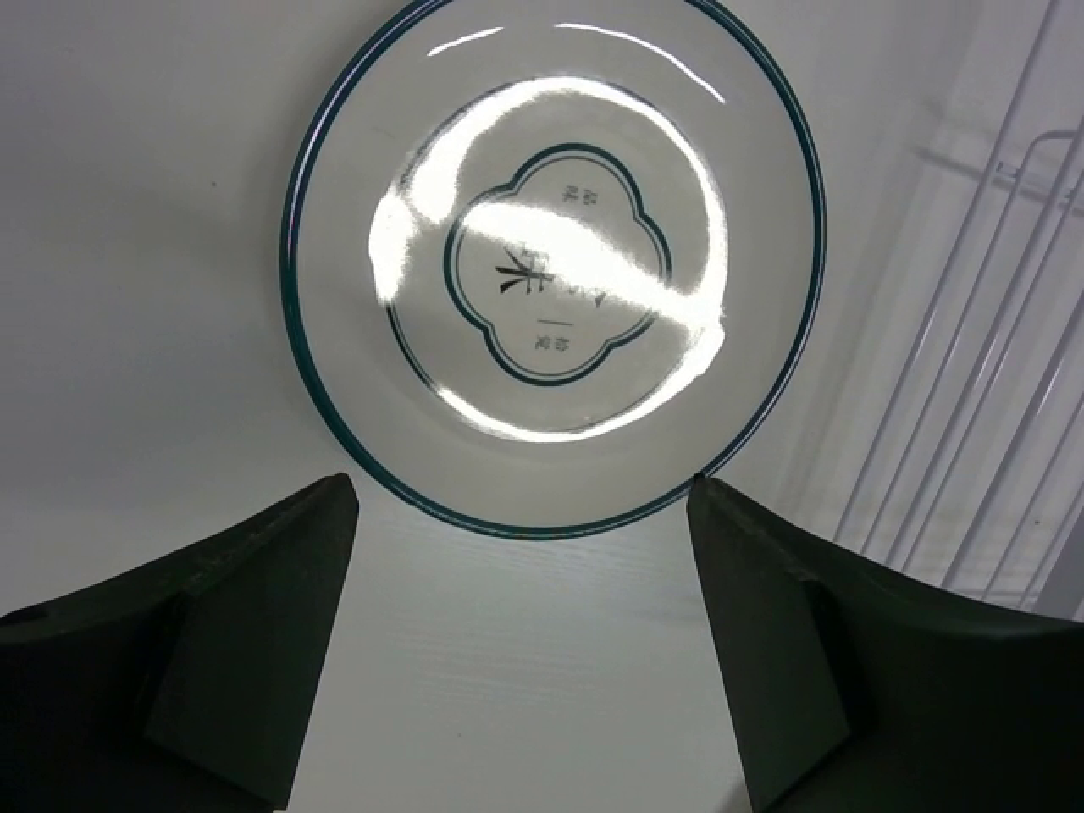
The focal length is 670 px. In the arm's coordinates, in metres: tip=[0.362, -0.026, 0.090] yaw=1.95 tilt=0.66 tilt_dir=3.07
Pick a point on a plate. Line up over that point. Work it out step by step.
Plate: at (554, 215)
Going straight down, the gripper lands at: (450, 398)
Error right in the picture: about 0.036 m
Error up in the picture: about 0.059 m
Picture right, in the arm's axes = (cos(yaw), sin(yaw)) = (cos(1.95), sin(1.95)) = (-0.370, 0.929)
Picture up, in the arm's axes = (-sin(yaw), cos(yaw)) = (-0.929, -0.370)
Move = error right * picture right + error up * picture up = 0.036 * (-0.370, 0.929) + 0.059 * (-0.929, -0.370) = (-0.068, 0.012) m
New position = tip + move = (0.362, -0.026) + (-0.068, 0.012) = (0.294, -0.014) m
Distance to move = sqrt((-0.068)^2 + 0.012^2) = 0.069 m
Lined up already (within 0.02 m)? 0.069 >= 0.02, so no
